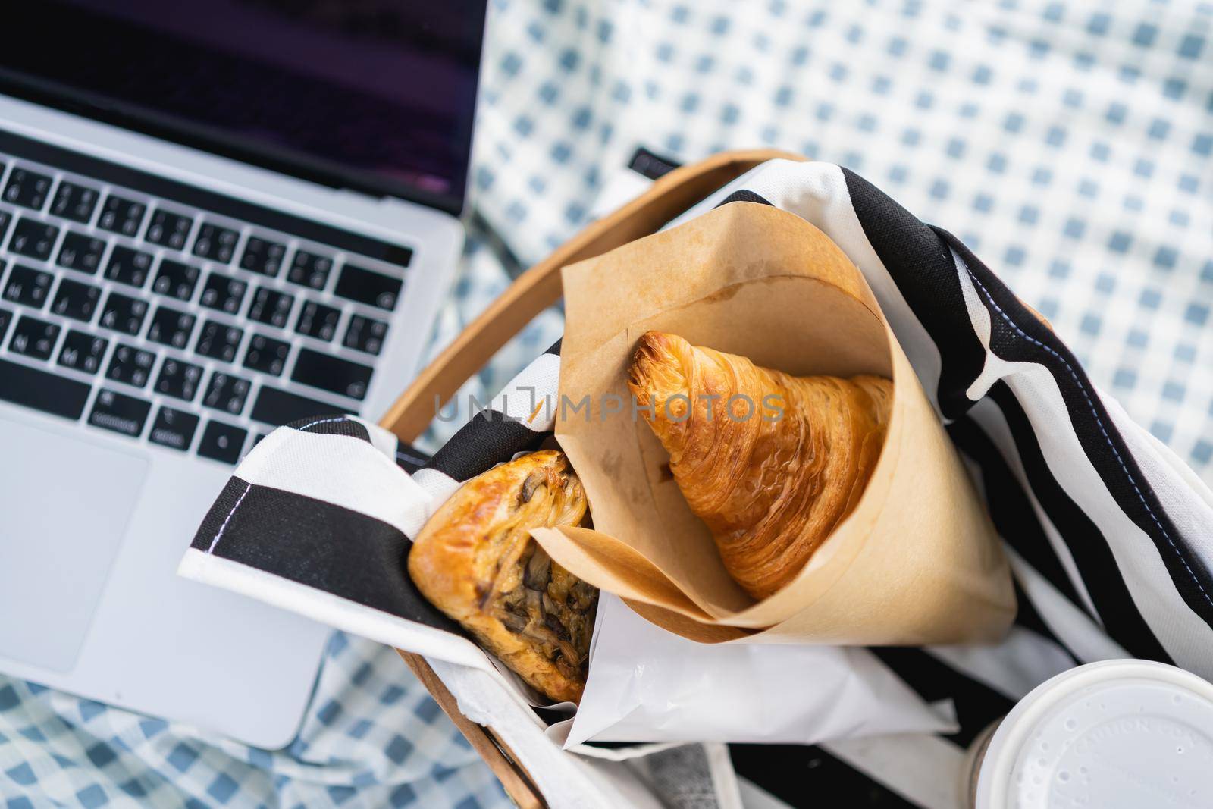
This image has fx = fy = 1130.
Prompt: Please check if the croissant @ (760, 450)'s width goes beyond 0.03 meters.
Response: yes

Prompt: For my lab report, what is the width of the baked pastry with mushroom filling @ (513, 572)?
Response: 0.079 meters

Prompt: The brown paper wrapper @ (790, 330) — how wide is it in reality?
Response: 0.138 meters

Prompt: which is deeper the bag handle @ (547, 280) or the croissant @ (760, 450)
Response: the bag handle

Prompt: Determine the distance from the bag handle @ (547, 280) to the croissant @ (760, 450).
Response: 0.123 meters

